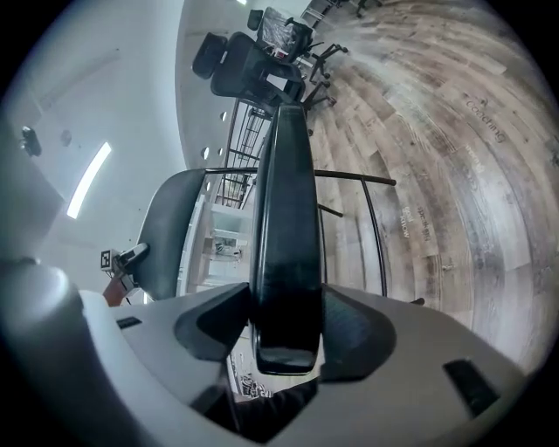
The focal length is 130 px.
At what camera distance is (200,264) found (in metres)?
0.691

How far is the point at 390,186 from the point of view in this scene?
0.458m

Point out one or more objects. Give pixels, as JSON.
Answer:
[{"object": "seat", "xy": [284, 227]}]

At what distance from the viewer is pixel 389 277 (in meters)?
0.404

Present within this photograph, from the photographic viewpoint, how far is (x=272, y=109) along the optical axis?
93.0cm
